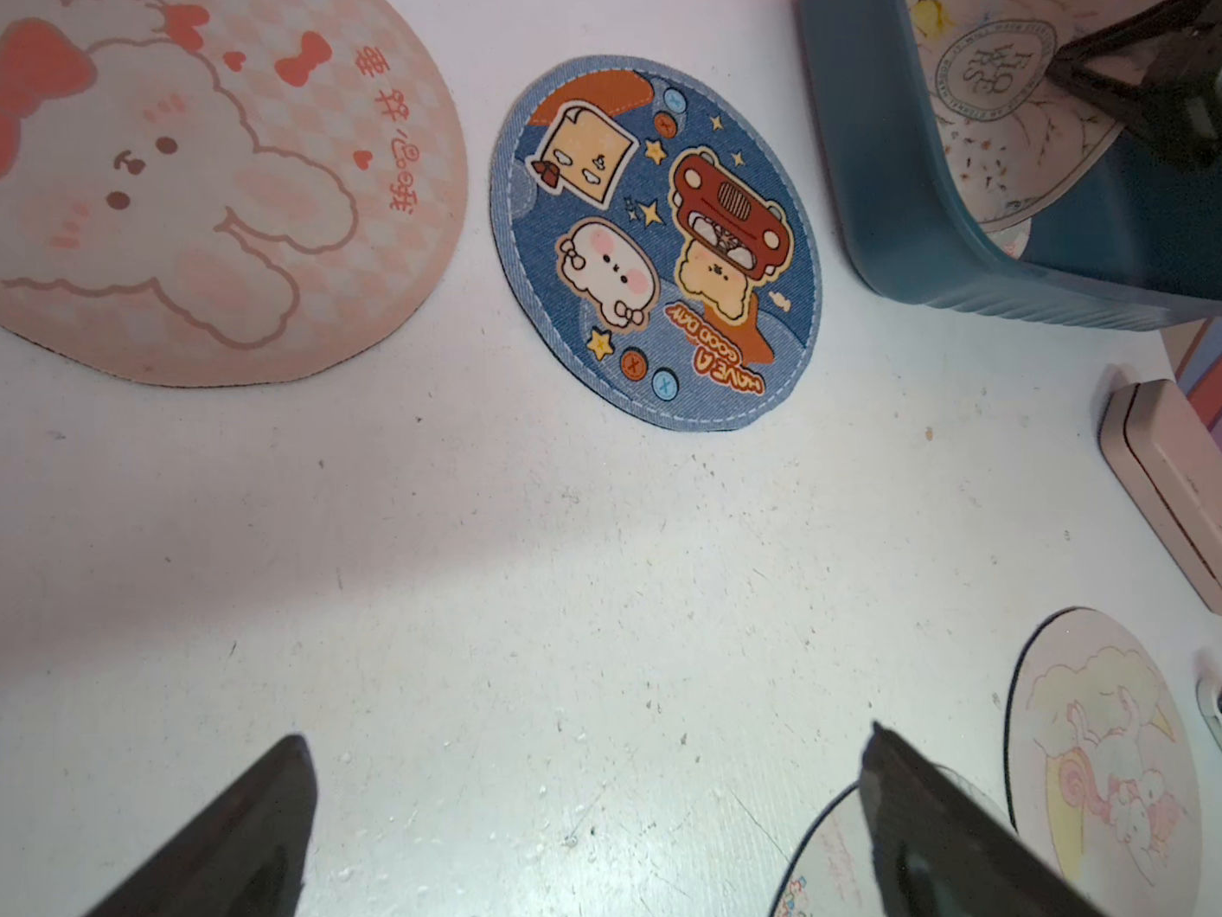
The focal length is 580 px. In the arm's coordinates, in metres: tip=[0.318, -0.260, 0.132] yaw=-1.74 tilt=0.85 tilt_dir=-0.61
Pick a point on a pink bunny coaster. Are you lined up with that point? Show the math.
Pink bunny coaster: at (160, 137)
Where the gripper would land, going straight down: (428, 689)
Gap right in the image ≈ -0.103 m
Gap up in the image ≈ 0.170 m
Image right, in the arm's axes = (cos(yaw), sin(yaw)) = (cos(-1.74), sin(-1.74)) = (-0.168, -0.986)
Image up, in the arm's axes = (-sin(yaw), cos(yaw)) = (0.986, -0.168)
Move = gap right × image right + gap up × image up = -0.103 × (-0.168, -0.986) + 0.170 × (0.986, -0.168) = (0.185, 0.073) m
New position = tip + move = (0.318, -0.260) + (0.185, 0.073) = (0.503, -0.187) m
Distance to move = √(0.185² + 0.073²) = 0.199 m
Lined up (within 0.02 m)? 0.199 ≥ 0.02, so no
